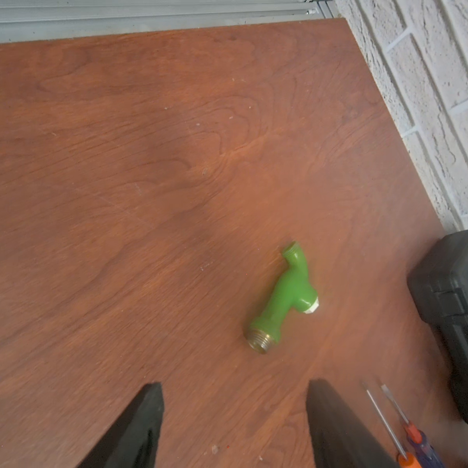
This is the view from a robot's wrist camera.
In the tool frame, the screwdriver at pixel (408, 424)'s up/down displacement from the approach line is 25.0 cm down.
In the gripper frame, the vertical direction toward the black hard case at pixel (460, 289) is down.
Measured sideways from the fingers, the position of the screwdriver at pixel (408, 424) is 21.0 cm right.
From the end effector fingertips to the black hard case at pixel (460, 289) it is 38.1 cm.
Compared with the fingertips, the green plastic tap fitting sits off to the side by 5.1 cm right.
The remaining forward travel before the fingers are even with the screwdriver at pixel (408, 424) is 12.8 cm.
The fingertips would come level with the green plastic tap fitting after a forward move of 13.1 cm.
